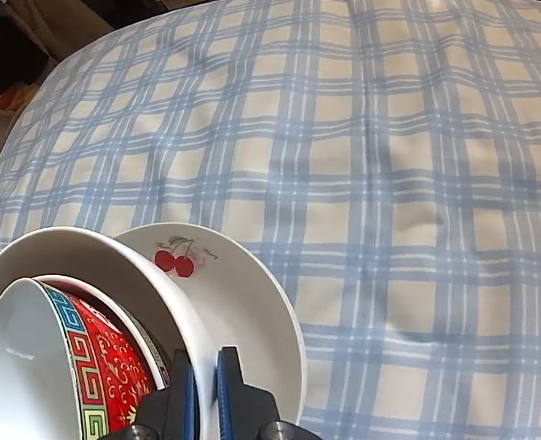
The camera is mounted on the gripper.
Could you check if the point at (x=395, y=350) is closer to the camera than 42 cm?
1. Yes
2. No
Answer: 1
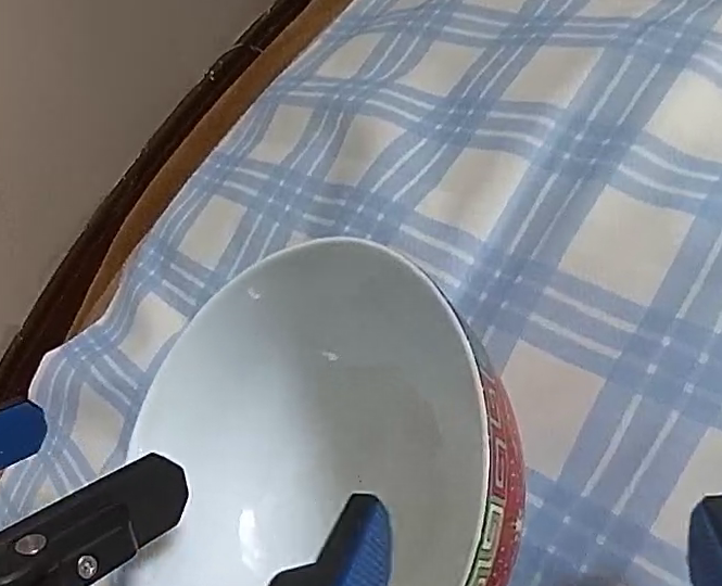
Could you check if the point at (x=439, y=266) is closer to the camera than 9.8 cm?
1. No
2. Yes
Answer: 1
